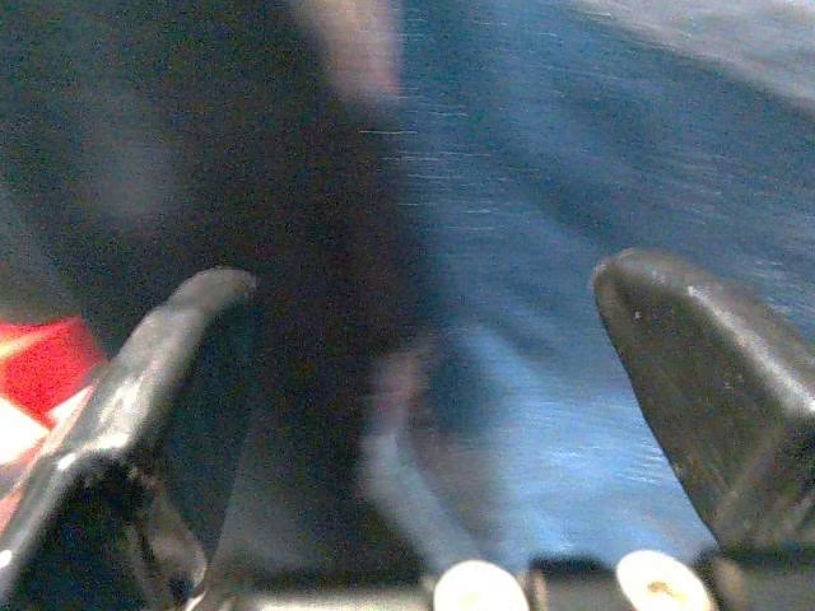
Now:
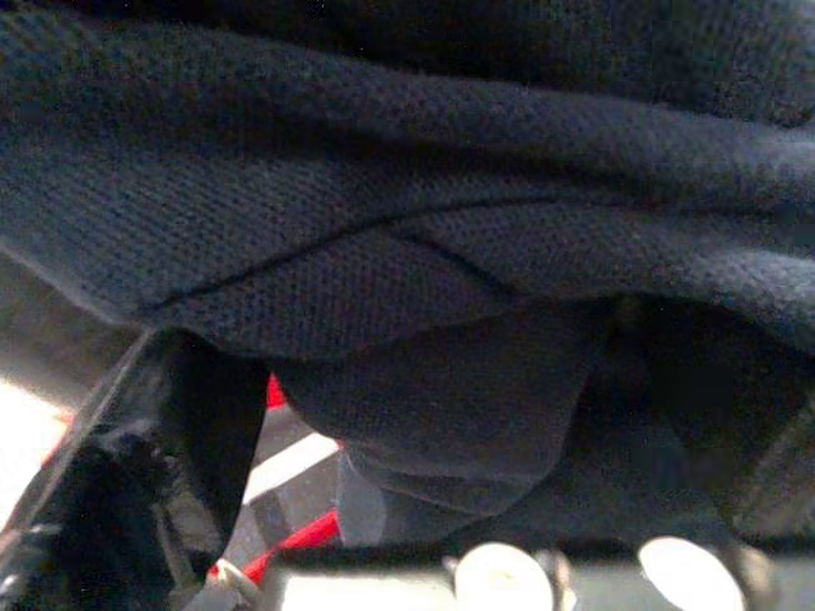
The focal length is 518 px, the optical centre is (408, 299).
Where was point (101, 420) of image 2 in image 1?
on the gripper
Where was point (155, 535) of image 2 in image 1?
on the gripper
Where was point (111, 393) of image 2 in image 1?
on the gripper
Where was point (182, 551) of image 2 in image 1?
on the gripper
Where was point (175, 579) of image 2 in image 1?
on the gripper
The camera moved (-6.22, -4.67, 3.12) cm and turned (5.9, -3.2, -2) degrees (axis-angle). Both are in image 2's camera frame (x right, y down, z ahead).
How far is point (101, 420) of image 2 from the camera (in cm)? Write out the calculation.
Match in image 1: it moves with the camera, so can't triangulate
Depth by eye: about 5.5 cm
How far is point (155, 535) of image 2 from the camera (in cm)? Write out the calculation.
Match in image 1: it moves with the camera, so can't triangulate
Depth by eye: about 5.9 cm
